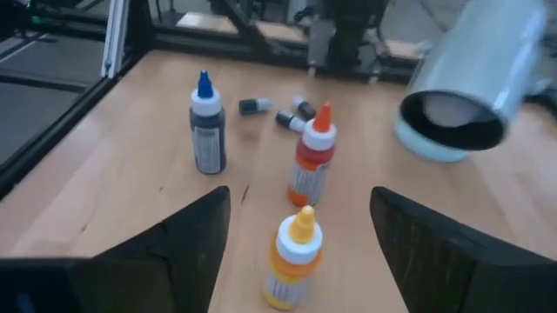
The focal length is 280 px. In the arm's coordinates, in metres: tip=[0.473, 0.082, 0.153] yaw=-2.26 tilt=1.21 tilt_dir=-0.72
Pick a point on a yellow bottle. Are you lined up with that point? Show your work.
Yellow bottle: at (291, 262)
Spot straight below the gripper: below the image
Offset right in the image ≈ 0.004 m
Offset up in the image ≈ 0.016 m
Image right, in the arm's axes = (cos(yaw), sin(yaw)) = (cos(-2.26), sin(-2.26)) = (-0.636, -0.772)
Image up, in the arm's axes = (-sin(yaw), cos(yaw)) = (0.772, -0.636)
Move = offset right · image right + offset up · image up = 0.004 · (-0.636, -0.772) + 0.016 · (0.772, -0.636) = (0.010, -0.013) m
New position = tip + move = (0.473, 0.082) + (0.010, -0.013) = (0.483, 0.069) m
Length of the move = √(0.010² + (-0.013)²) = 0.016 m
Lined up (within 0.02 m)? 0.016 < 0.02, so yes
